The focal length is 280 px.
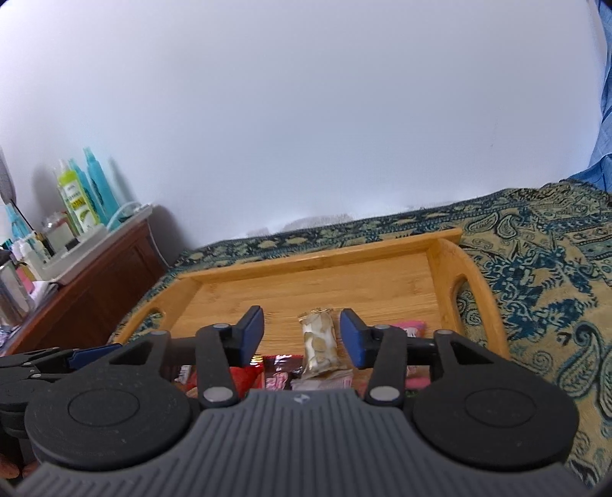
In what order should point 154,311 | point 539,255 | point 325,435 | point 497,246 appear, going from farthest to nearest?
point 154,311, point 497,246, point 539,255, point 325,435

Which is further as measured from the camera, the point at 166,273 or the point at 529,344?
the point at 166,273

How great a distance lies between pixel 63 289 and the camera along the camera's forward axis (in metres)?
0.342

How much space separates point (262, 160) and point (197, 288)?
0.830 feet

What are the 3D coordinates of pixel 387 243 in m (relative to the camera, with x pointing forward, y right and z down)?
(0.297, 0.090, 0.000)

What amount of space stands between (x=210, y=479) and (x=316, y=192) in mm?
490

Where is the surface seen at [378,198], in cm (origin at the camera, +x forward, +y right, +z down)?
(48.1, 13.1, -7.9)

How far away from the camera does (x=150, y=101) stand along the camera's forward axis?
47.0 cm

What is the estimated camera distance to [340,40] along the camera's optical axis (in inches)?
14.12

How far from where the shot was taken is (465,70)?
0.334 m

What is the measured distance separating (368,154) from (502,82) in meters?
0.276

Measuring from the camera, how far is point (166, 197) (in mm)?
583

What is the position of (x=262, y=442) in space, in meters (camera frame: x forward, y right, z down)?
(0.042, -0.007, 0.036)

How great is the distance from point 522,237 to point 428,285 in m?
0.145

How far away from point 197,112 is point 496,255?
522 millimetres

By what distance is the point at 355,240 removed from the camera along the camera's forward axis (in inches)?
15.03

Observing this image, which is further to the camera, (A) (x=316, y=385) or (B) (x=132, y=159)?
(B) (x=132, y=159)

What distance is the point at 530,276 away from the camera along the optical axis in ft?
0.664

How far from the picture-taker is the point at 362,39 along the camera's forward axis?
351mm

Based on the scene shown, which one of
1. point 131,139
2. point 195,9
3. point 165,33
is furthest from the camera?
point 131,139

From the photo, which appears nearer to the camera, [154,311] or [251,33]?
[154,311]

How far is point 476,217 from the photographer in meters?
0.325

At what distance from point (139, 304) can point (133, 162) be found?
13.02 inches
